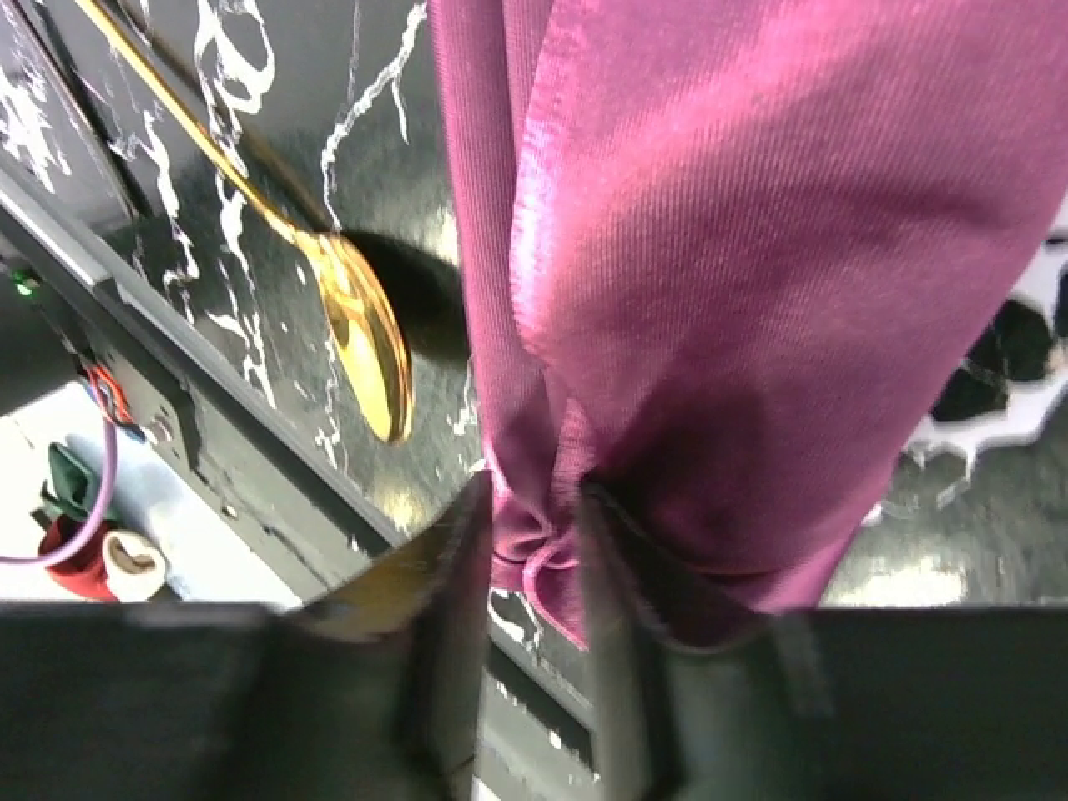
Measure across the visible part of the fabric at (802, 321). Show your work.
Physical size ≈ 8.5 cm
Edge pixels: (469, 321), (987, 321)
Size in pixels = 987 - 469 = 518 px
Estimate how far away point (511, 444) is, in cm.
13.7
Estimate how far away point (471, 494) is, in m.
0.131
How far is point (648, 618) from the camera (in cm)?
7.2
